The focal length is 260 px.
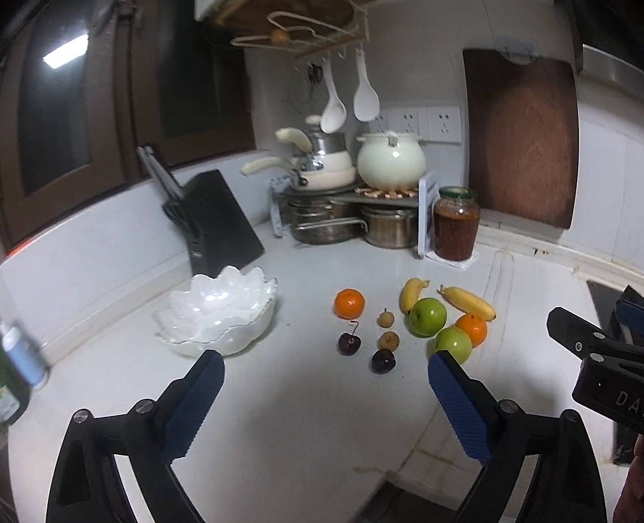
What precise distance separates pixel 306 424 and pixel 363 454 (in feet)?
0.23

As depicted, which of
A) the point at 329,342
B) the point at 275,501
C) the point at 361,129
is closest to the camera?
the point at 275,501

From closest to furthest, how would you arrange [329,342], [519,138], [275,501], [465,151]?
1. [275,501]
2. [329,342]
3. [519,138]
4. [465,151]

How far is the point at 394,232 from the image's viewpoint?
0.57 metres

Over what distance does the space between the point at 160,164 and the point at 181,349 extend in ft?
1.04

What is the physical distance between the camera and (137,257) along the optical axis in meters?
0.48

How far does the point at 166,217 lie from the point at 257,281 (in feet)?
0.98

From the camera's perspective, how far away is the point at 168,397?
0.07m

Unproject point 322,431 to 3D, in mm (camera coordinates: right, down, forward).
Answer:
(0, 171, 225)

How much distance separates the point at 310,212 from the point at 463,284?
37.7 centimetres

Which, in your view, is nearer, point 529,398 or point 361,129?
point 529,398

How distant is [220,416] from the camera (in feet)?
0.81

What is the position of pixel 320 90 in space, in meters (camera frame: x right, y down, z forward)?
(-0.006, -0.451, 0.580)

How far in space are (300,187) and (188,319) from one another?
0.40 m

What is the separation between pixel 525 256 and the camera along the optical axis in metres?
0.49

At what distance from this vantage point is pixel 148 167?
1.328ft

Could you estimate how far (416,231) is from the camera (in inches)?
22.67

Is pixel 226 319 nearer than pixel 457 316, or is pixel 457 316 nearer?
pixel 457 316

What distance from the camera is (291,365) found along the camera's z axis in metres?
0.32

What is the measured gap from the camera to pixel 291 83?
2.077ft

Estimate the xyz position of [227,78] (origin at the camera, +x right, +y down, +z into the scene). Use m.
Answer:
(-0.276, -0.541, 0.590)

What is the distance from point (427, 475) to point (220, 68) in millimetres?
941

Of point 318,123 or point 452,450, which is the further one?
point 318,123
